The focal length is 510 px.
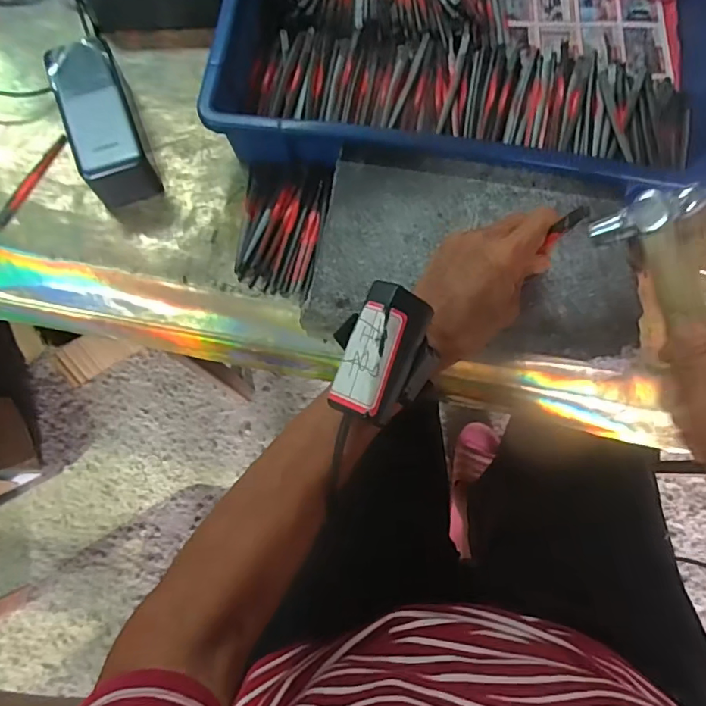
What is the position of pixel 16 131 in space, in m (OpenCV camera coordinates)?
(-0.302, -0.199, 0.453)

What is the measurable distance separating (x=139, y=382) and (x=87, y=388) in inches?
3.72

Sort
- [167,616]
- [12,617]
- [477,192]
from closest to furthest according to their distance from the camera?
[167,616]
[477,192]
[12,617]

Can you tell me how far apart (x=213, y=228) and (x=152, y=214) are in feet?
0.188

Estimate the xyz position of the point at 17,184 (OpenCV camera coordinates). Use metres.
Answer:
(-0.291, -0.146, 0.439)

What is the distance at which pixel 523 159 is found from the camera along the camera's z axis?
0.404 metres

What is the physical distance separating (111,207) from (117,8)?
7.65 inches

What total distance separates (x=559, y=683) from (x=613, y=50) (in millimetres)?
532

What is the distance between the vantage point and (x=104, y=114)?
40.8 centimetres

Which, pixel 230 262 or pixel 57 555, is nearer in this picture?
pixel 230 262

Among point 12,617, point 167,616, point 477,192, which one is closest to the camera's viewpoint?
point 167,616

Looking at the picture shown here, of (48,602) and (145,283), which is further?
(48,602)

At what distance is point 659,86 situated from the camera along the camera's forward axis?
0.431 metres

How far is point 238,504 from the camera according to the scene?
0.889 feet

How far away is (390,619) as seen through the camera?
34.0 centimetres

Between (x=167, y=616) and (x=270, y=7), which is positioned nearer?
(x=167, y=616)

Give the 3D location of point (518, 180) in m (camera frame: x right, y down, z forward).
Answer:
(0.131, -0.136, 0.399)

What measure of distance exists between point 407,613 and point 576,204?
32.9 centimetres

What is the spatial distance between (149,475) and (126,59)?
26.79 inches

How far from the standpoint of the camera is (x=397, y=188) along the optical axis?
0.394 meters

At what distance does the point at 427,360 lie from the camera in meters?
0.273

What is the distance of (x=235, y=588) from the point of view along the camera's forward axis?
0.809 ft

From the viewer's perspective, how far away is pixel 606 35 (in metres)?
0.486
